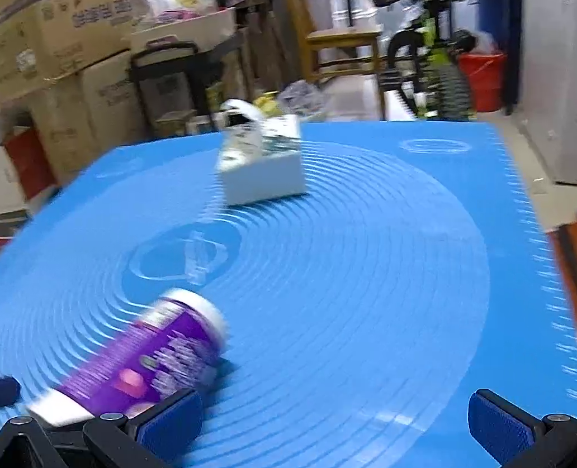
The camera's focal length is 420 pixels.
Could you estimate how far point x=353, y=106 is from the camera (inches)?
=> Roughly 83.2in from the viewpoint.
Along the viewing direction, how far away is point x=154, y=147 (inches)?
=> About 27.7in.
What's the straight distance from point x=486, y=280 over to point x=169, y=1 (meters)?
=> The distance is about 0.887m.
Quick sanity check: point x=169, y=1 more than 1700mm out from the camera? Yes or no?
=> No
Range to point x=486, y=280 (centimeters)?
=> 29.2cm.
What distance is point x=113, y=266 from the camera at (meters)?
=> I'd say 0.407m.
